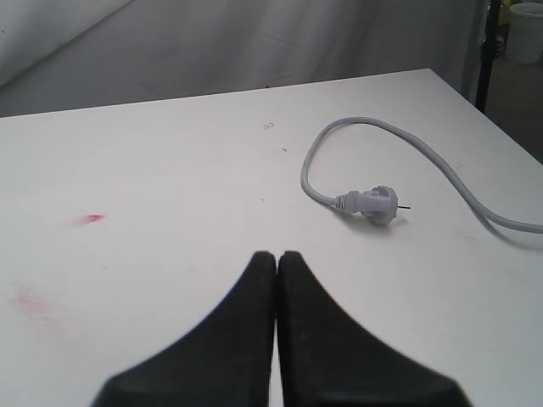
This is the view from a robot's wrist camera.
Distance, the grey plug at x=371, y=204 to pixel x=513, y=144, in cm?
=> roughly 24 centimetres
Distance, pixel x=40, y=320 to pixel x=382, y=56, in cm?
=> roughly 87 centimetres
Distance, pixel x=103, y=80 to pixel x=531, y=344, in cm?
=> roughly 90 centimetres
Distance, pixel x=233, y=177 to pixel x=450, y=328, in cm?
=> roughly 27 centimetres
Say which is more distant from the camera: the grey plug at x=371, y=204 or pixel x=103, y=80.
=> Looks like pixel x=103, y=80.
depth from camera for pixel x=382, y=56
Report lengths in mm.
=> Around 968 millimetres.
